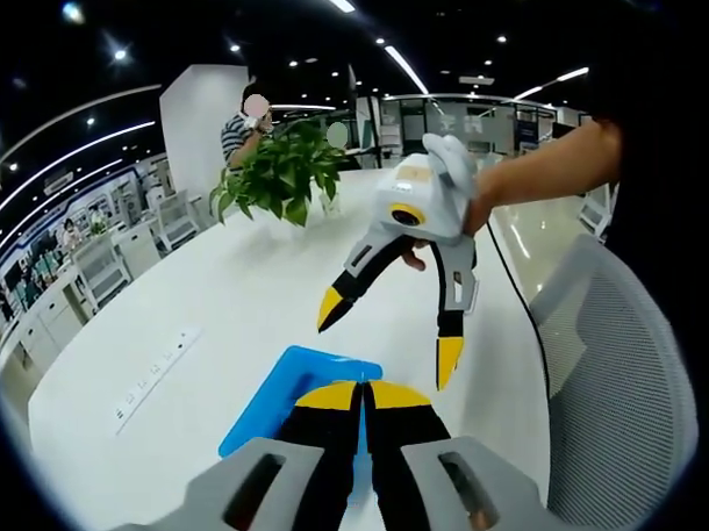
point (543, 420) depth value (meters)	0.179
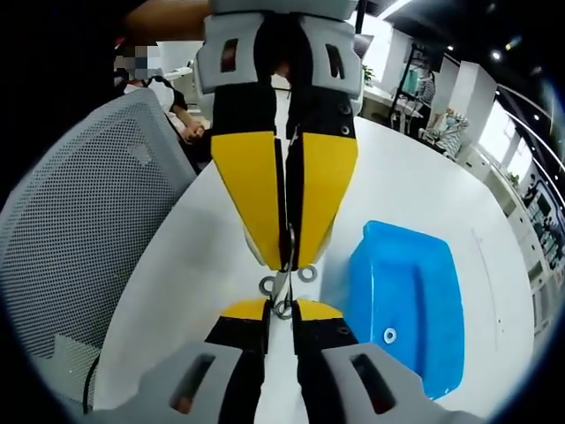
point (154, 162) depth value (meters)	0.192
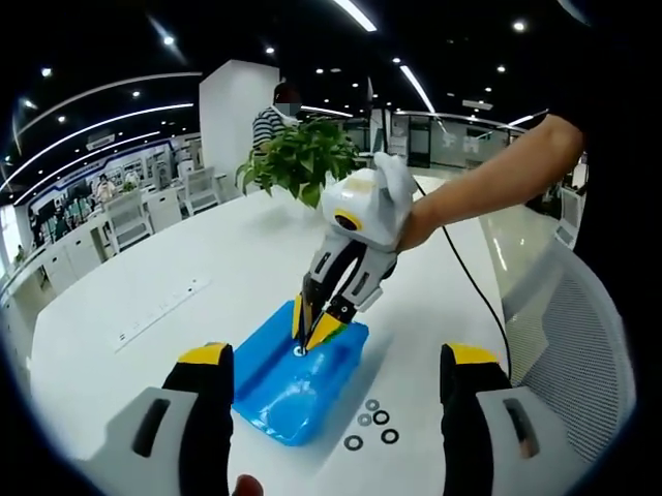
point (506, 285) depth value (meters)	1.559
